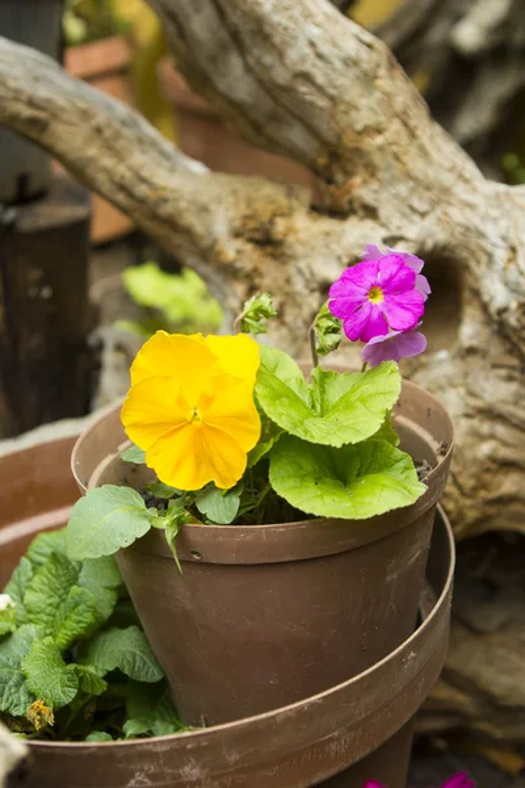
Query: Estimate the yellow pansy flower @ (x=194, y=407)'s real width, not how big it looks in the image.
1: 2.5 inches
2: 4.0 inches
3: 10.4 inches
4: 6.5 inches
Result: 1
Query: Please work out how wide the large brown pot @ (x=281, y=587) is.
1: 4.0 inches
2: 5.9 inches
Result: 2
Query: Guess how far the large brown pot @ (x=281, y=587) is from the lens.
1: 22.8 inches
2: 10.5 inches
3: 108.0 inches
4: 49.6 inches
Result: 1
